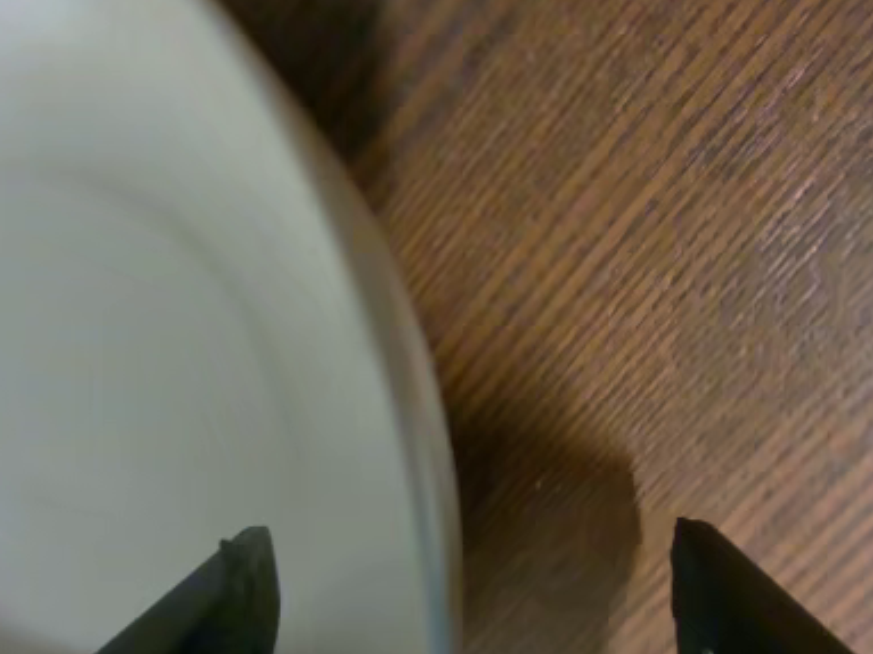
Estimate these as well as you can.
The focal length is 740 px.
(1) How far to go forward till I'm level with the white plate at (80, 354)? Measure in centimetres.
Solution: approx. 5.5 cm
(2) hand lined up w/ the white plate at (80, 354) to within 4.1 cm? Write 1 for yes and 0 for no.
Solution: 0
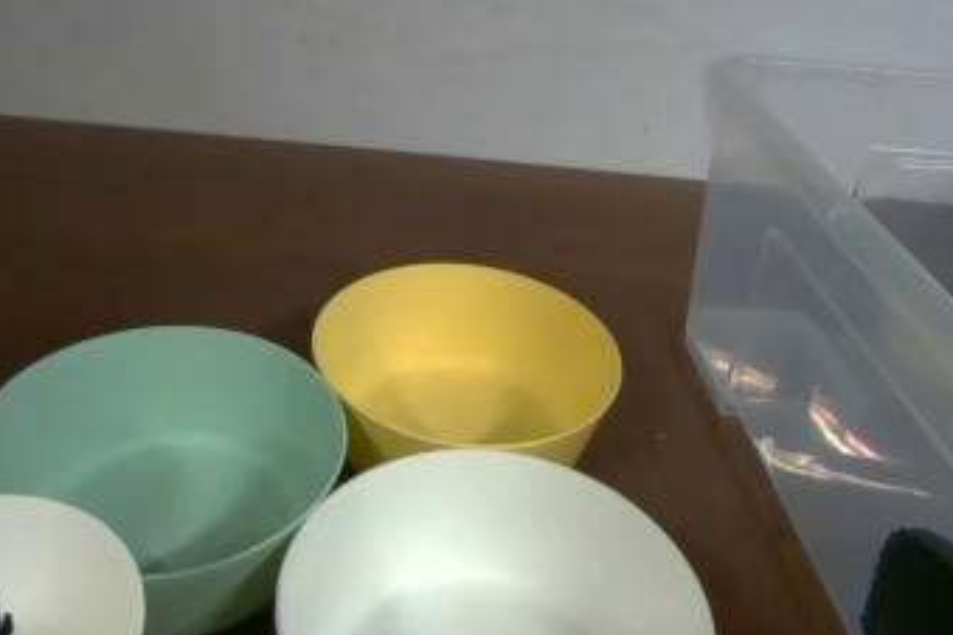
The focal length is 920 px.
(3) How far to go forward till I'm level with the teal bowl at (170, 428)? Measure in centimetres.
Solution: approx. 21.3 cm
